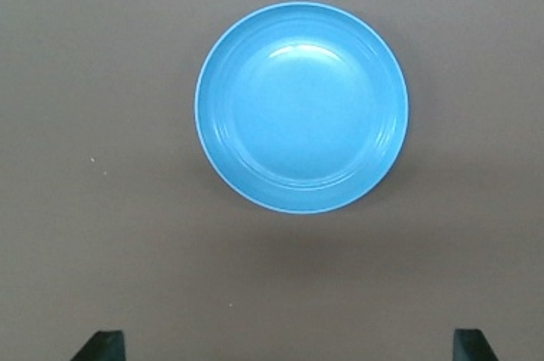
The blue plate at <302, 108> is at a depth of 53.5 cm.
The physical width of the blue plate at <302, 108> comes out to 19.9 cm.
